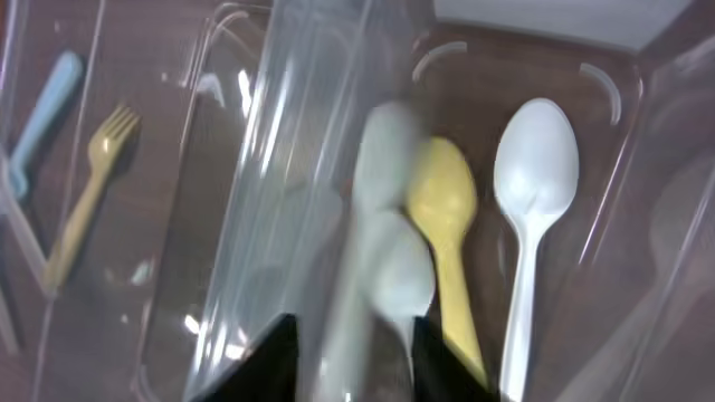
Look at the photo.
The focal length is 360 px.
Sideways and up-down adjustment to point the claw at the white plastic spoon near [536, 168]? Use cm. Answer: Getting the TCP in line with the white plastic spoon near [536, 168] takes 8.9 cm right and 1.1 cm up.
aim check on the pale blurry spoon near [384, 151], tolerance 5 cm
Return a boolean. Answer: True
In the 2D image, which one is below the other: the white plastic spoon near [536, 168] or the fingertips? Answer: In the 2D image, the fingertips are below the white plastic spoon near [536, 168].
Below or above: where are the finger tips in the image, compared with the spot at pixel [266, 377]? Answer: The finger tips appear above the spot at pixel [266, 377] in the image.
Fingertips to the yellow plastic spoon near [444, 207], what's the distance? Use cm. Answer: The yellow plastic spoon near [444, 207] lies roughly 10.7 cm from the fingertips.
